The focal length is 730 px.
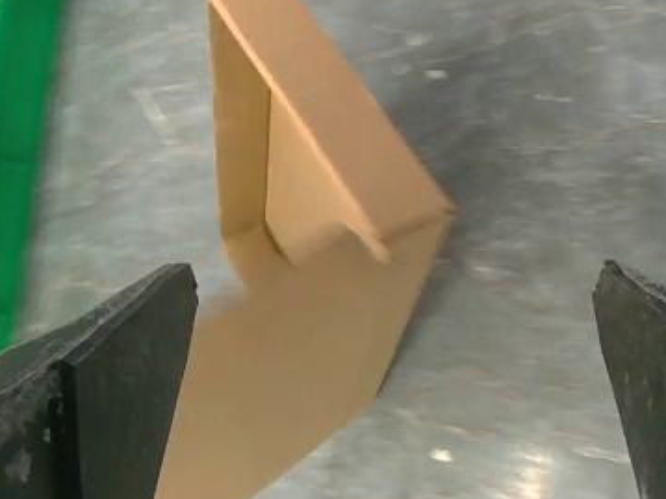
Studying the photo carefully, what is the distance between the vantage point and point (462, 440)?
38.0 cm

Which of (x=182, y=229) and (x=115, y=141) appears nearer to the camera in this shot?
(x=182, y=229)

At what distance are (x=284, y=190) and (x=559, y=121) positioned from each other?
14.9 cm

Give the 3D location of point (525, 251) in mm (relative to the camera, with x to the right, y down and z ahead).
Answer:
(97, 1, 357)

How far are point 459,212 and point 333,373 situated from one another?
0.368 ft

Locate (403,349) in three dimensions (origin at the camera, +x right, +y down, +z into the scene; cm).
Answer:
(3.9, 5.4, 40.1)

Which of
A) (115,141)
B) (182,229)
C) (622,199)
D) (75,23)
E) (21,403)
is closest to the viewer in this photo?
(21,403)

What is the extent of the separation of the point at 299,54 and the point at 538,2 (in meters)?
0.153

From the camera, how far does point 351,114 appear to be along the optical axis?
0.840ft

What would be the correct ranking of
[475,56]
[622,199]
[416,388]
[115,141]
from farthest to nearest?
[115,141] > [416,388] > [475,56] > [622,199]

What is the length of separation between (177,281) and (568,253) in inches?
9.66

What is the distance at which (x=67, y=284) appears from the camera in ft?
1.961

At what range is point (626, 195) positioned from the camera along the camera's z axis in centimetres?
32.5

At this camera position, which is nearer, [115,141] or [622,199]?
[622,199]

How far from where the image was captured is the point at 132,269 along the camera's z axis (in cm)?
54.7

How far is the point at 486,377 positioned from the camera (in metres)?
0.371

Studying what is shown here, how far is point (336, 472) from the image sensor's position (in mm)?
430

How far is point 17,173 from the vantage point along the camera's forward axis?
1.975ft

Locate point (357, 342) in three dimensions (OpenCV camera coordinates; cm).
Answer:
(1.1, 4.0, 31.7)

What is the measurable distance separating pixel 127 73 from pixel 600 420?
414 mm

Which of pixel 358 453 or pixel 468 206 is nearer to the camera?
pixel 468 206

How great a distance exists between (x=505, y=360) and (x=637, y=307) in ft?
0.814

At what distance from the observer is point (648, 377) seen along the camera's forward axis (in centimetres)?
11.7
